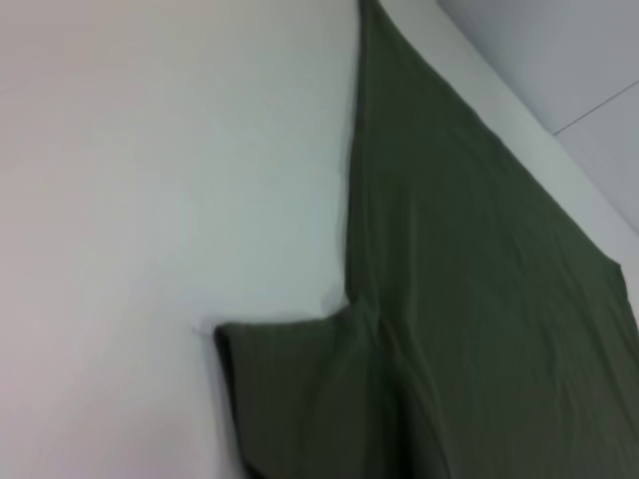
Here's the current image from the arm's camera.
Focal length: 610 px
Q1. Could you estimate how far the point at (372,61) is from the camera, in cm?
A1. 53.8

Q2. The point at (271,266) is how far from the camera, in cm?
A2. 29.0

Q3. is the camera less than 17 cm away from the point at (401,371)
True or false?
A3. false

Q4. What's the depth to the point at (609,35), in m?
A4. 0.879

